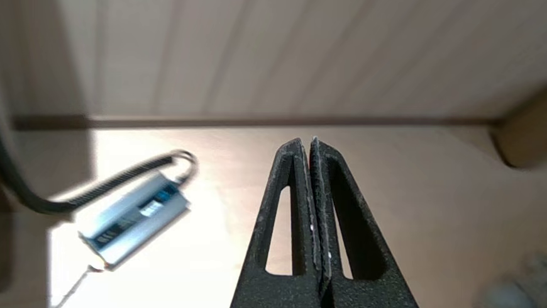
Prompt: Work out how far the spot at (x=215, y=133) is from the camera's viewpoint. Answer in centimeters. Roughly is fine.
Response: approx. 101 cm

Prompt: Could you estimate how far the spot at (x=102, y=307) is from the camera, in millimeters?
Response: approx. 764 mm

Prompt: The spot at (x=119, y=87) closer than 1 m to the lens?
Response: yes

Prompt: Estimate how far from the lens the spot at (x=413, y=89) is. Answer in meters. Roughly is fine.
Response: approx. 1.09 m

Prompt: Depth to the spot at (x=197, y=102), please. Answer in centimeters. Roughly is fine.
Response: approx. 96 cm

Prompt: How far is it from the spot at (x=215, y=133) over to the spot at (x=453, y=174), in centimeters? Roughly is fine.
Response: approx. 72 cm

